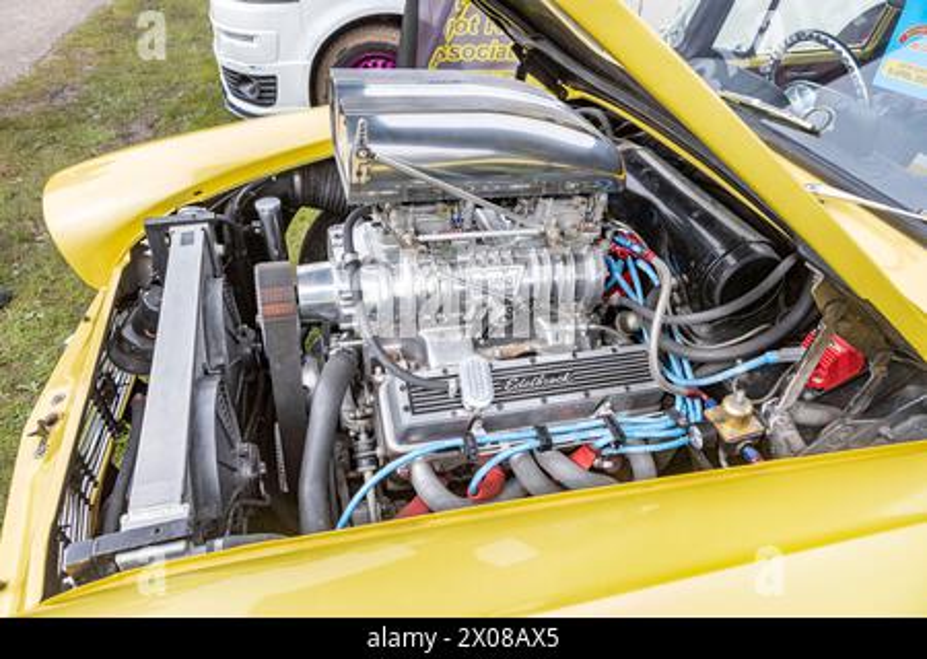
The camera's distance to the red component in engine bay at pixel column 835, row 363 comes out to 1.52 meters.
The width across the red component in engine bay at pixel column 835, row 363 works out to 0.10 meters.
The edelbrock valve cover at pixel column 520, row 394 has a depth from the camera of 1.62 meters.
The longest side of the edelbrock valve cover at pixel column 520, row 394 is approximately 0.49 meters.
